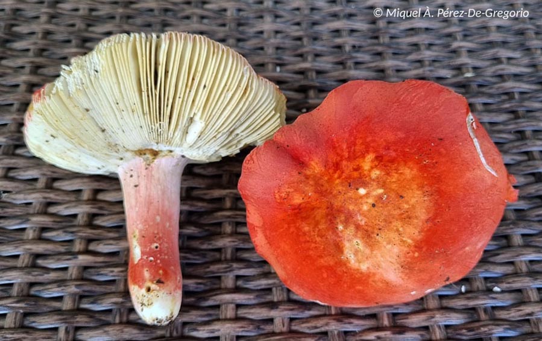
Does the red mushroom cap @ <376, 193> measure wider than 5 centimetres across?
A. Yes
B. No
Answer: A.
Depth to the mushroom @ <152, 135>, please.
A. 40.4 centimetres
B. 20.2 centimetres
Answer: B.
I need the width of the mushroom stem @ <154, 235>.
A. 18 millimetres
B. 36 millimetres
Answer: A.
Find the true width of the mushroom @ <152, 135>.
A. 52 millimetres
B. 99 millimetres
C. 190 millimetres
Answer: B.
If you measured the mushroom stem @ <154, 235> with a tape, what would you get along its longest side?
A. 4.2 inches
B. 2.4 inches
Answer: B.
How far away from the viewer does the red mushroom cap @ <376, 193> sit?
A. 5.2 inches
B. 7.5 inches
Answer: B.
